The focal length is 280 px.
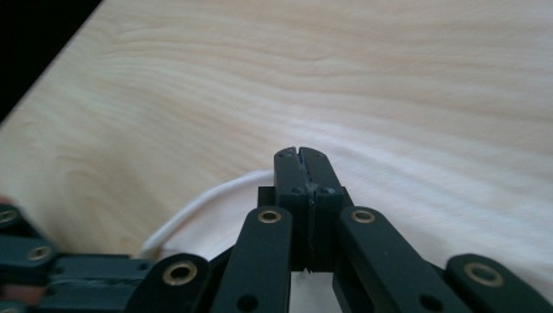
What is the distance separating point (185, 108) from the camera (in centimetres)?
16.9

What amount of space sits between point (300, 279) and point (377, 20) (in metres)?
0.12

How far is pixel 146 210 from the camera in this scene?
0.15 metres

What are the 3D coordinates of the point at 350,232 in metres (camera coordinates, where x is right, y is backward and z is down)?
(0.018, -0.067, 0.018)

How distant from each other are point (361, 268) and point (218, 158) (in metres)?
0.10

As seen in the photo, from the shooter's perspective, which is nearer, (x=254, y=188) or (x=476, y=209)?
(x=476, y=209)

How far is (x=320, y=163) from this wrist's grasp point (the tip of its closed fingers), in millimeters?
13

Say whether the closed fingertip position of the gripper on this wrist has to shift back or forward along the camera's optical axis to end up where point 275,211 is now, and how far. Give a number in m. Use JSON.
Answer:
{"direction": "back", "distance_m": 0.038}

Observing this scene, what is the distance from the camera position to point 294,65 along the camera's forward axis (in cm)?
14.6

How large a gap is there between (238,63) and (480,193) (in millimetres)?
134

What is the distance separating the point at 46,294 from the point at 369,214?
0.10 metres

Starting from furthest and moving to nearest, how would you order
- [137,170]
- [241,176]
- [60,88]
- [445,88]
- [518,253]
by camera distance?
1. [60,88]
2. [137,170]
3. [241,176]
4. [445,88]
5. [518,253]

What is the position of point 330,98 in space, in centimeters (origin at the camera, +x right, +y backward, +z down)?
(2.4, -12.7, -2.6)

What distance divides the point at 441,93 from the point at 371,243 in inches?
2.90

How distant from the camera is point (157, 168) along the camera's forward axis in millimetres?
158

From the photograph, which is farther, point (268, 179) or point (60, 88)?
point (60, 88)

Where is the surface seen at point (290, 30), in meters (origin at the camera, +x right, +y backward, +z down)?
(0.008, -0.159, -0.070)

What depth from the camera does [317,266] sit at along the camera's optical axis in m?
0.08

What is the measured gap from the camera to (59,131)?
23.2 cm

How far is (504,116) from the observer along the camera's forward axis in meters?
0.09

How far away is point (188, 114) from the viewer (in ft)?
0.55

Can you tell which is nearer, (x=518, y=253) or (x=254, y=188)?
(x=518, y=253)

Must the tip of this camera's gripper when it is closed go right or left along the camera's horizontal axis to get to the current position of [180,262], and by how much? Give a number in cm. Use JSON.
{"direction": "left", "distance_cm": 2.9}

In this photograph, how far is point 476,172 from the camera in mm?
90

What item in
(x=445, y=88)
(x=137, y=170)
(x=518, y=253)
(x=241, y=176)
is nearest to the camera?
(x=518, y=253)

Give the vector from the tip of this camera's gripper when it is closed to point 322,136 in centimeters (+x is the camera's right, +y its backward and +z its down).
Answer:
(1.1, -0.8, -1.5)

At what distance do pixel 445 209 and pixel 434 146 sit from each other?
0.02 m
